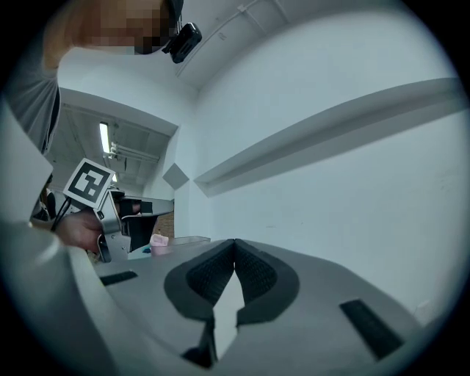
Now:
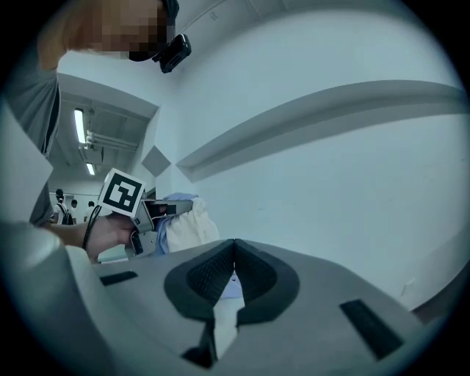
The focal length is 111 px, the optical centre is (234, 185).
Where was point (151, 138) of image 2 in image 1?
[172, 155]
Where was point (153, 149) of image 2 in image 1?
[174, 166]
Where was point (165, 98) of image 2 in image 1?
[184, 117]
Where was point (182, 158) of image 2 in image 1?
[199, 175]
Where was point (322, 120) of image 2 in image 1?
[331, 137]
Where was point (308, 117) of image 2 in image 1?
[317, 135]
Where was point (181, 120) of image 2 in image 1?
[199, 140]
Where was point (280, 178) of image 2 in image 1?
[290, 196]
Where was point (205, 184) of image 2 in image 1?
[220, 200]
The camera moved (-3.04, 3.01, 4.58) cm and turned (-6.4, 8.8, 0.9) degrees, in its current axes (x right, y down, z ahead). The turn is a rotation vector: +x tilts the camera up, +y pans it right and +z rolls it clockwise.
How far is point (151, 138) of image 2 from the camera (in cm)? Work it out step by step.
Match in image 1: (172, 155)
Lens distortion: too large to triangulate
Depth ≈ 79.3 cm
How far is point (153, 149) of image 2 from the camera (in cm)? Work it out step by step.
Match in image 1: (174, 166)
Lens distortion: too large to triangulate
Depth ≈ 75.1 cm
